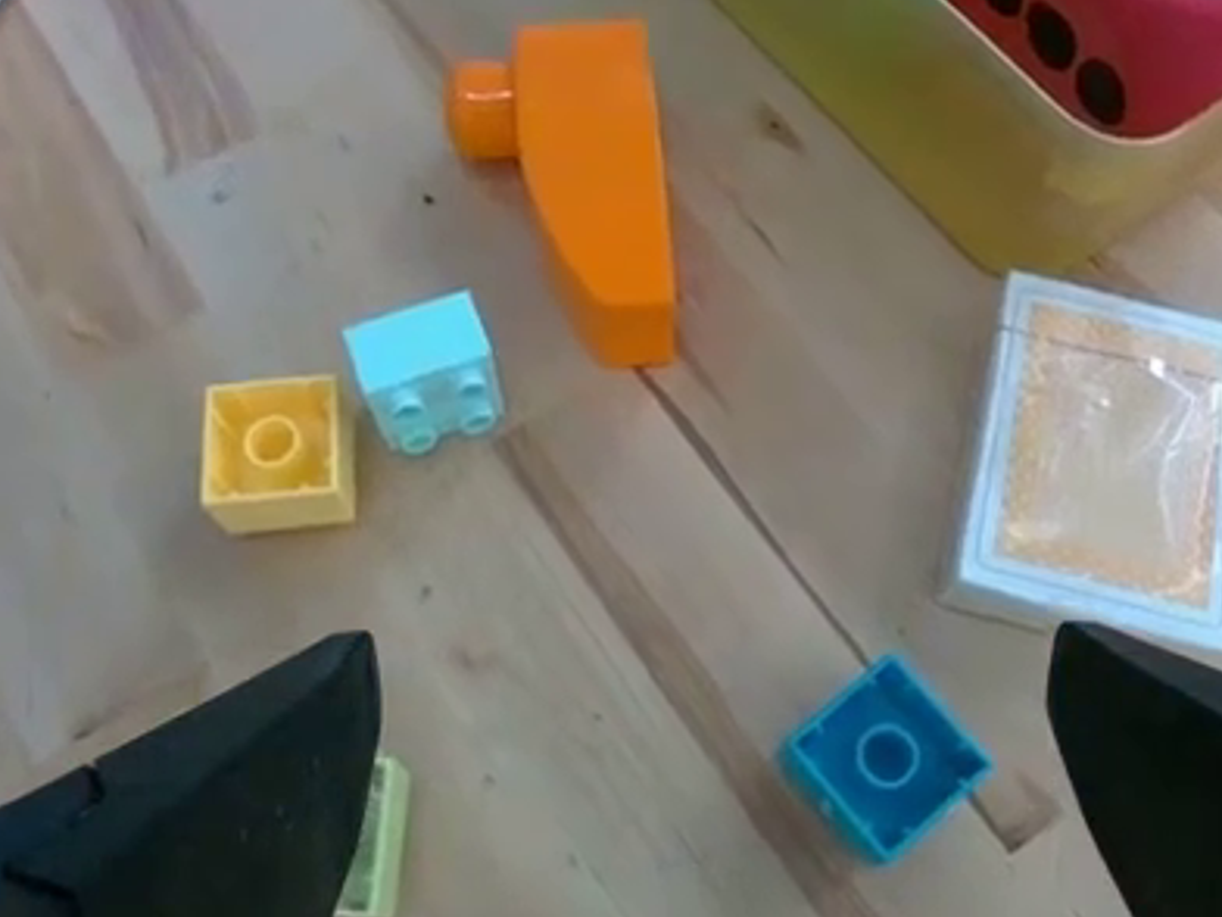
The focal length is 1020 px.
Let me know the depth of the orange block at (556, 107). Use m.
0.269
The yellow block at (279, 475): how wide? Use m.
0.034
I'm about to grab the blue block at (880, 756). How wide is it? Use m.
0.034
